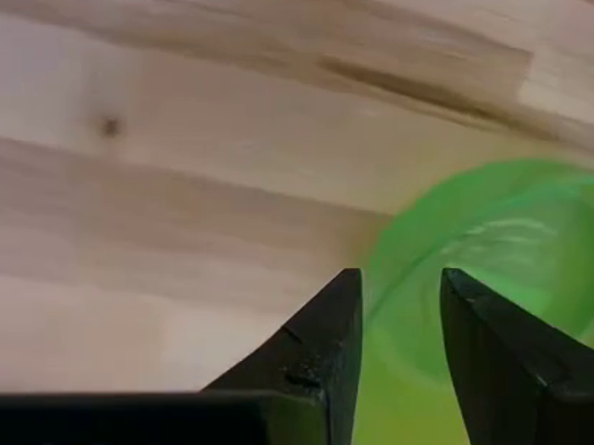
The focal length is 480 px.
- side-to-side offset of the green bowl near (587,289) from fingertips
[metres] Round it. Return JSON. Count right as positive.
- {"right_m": 0.06}
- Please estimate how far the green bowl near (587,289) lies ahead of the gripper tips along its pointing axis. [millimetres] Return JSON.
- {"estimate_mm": 44}
